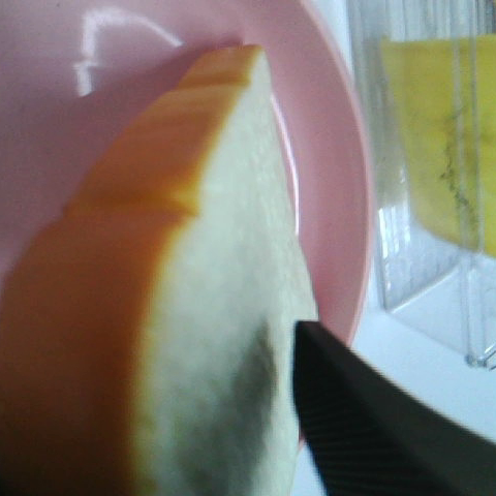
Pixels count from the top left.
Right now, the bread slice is 0.067 m from the gripper tips.
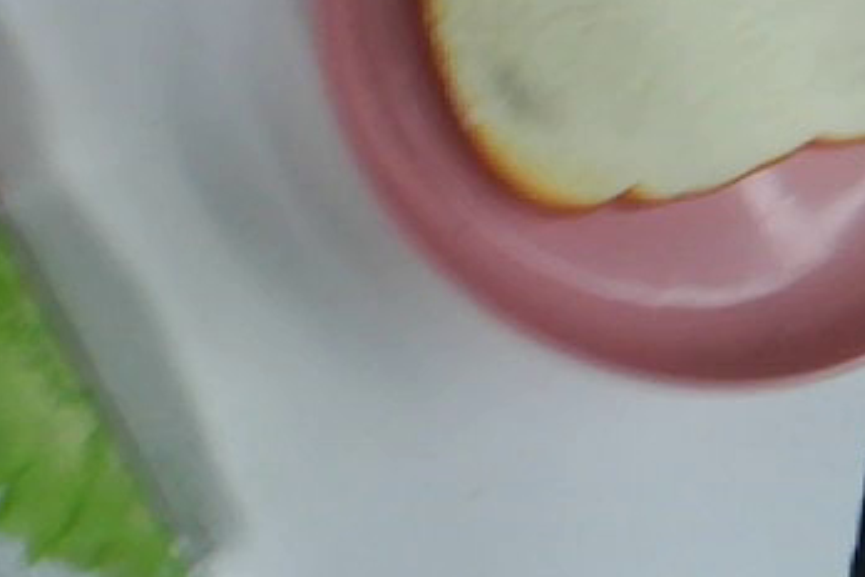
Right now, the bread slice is 0.239 m from the gripper tips.
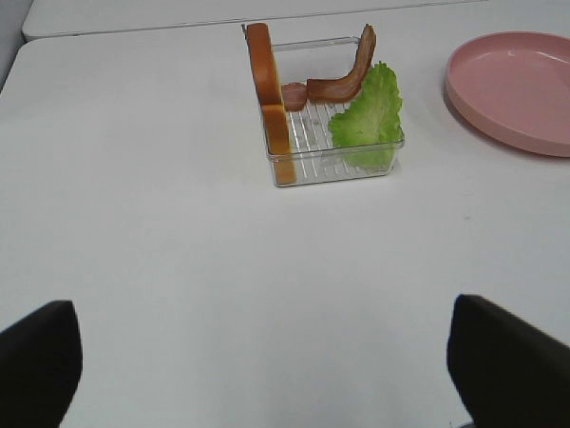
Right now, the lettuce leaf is 0.429 m from the gripper tips.
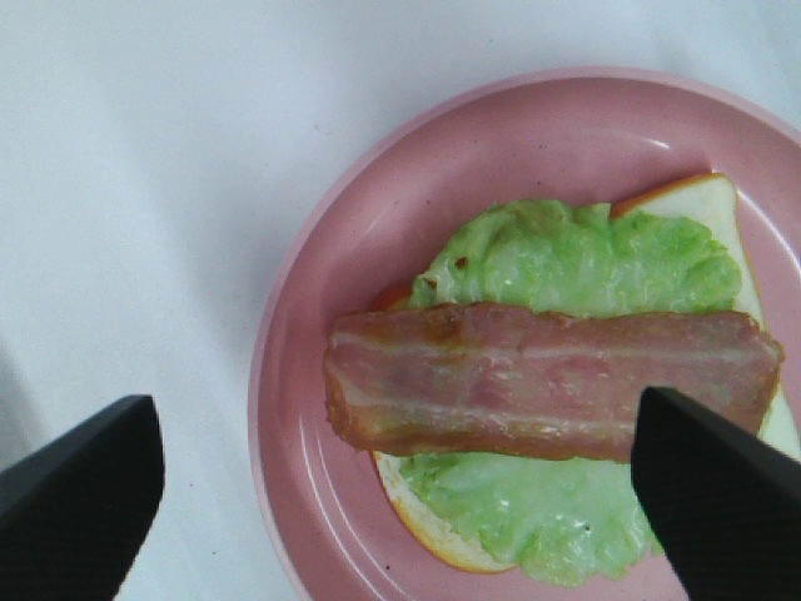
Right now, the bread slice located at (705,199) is 0.128 m from the gripper tips.
